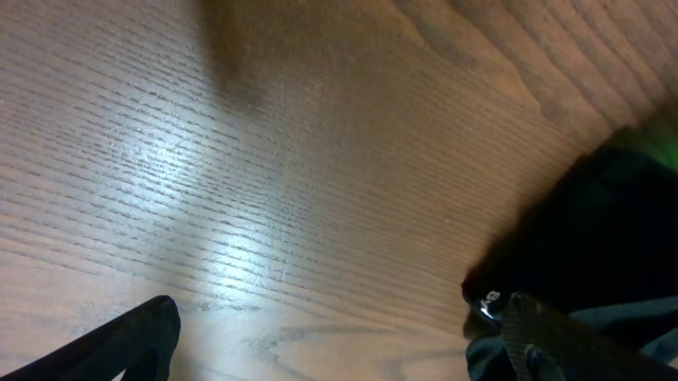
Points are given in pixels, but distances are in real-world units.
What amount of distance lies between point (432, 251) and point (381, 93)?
115mm

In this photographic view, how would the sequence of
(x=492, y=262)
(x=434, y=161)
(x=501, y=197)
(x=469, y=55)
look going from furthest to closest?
(x=492, y=262)
(x=501, y=197)
(x=434, y=161)
(x=469, y=55)

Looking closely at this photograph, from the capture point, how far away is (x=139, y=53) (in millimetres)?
143

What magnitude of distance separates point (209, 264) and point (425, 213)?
13.4 cm

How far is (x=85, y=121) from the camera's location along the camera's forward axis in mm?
151

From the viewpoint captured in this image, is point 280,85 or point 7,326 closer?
point 280,85

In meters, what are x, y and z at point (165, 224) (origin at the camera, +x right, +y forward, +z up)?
(-0.093, 0.182, -0.018)

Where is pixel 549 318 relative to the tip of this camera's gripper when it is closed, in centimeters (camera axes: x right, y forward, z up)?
(4.7, -2.0, 0.6)

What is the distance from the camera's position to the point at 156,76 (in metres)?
0.149

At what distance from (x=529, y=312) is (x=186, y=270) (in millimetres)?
178

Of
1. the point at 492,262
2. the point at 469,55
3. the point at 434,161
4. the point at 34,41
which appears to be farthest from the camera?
the point at 492,262

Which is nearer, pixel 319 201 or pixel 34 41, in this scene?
pixel 34 41

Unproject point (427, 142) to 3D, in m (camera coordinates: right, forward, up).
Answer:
(0.048, 0.194, 0.028)

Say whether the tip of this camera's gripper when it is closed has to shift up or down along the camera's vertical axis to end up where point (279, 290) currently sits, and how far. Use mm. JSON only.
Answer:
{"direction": "down", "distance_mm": 30}

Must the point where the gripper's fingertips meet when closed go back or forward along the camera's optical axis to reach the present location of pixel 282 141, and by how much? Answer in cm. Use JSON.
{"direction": "forward", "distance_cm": 8.0}

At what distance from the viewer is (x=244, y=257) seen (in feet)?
0.663

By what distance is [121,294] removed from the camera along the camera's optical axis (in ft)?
0.641

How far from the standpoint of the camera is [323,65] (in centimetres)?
16.2

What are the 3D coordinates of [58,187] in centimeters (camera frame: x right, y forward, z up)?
(-13.4, 16.1, 0.2)

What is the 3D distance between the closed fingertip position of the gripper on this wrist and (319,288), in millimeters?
135

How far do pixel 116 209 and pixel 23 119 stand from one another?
53 millimetres

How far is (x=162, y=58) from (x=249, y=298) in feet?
0.475

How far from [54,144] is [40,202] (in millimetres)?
32

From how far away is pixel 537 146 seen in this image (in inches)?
8.36

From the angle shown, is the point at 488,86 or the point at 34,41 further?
the point at 488,86

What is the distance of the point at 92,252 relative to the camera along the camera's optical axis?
180mm

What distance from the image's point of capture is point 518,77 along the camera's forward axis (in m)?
0.187
